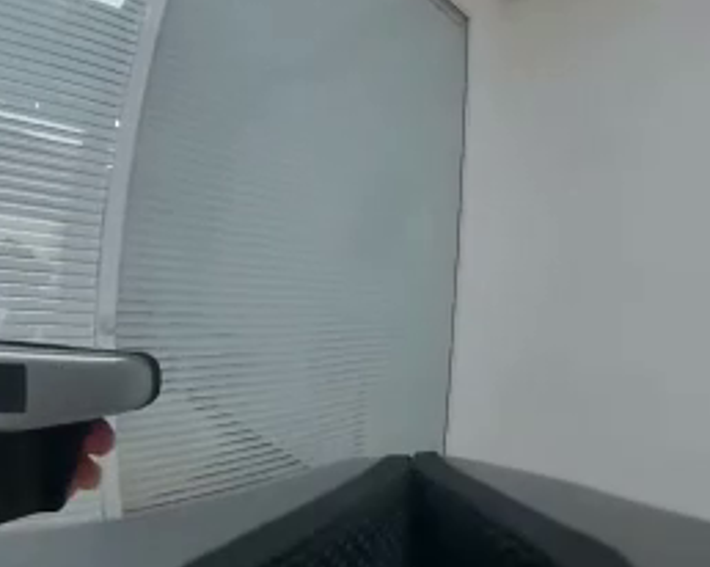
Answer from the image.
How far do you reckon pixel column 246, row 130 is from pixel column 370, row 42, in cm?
51.1 cm
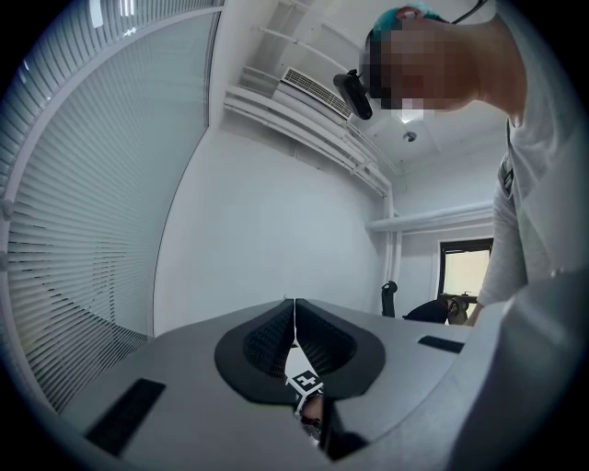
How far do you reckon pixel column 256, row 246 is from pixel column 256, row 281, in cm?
38.7 cm
